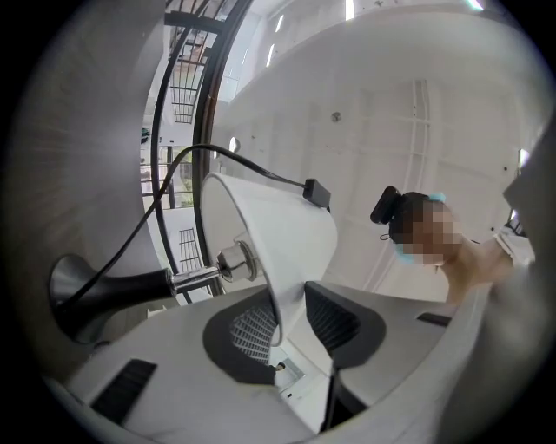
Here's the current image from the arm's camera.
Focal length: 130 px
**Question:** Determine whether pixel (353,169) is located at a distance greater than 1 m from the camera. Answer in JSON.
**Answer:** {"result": true}

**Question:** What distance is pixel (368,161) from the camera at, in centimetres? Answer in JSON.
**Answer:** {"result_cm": 200.3}

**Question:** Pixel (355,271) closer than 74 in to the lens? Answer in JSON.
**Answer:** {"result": false}

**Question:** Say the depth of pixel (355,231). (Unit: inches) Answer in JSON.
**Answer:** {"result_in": 93.1}

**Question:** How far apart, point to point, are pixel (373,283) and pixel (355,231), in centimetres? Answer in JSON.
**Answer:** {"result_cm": 112.9}

